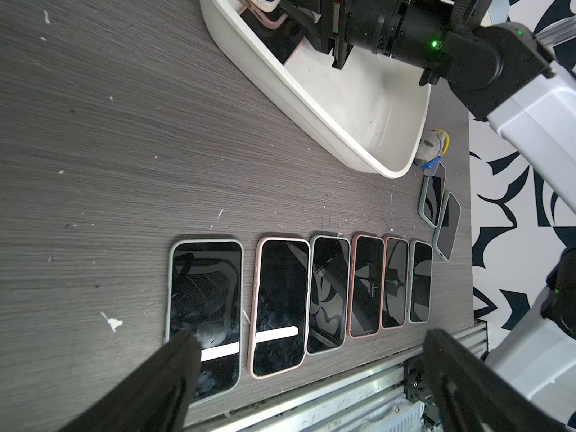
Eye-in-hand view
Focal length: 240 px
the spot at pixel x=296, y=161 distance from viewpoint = 13.2 in
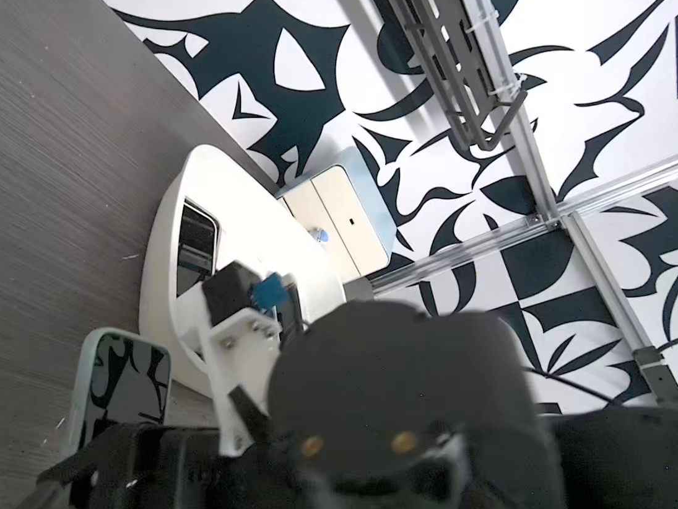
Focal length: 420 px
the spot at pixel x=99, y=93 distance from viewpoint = 18.0 in
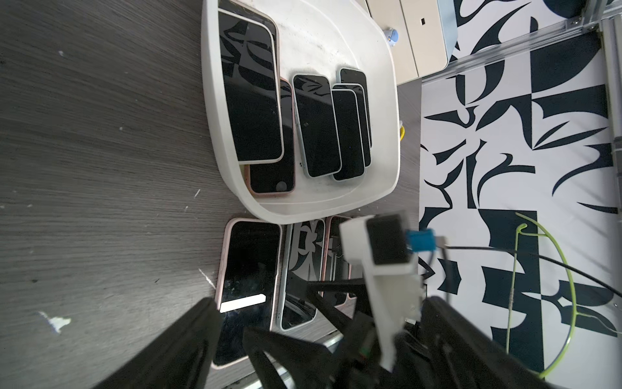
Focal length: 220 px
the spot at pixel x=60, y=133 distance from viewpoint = 6.4 in
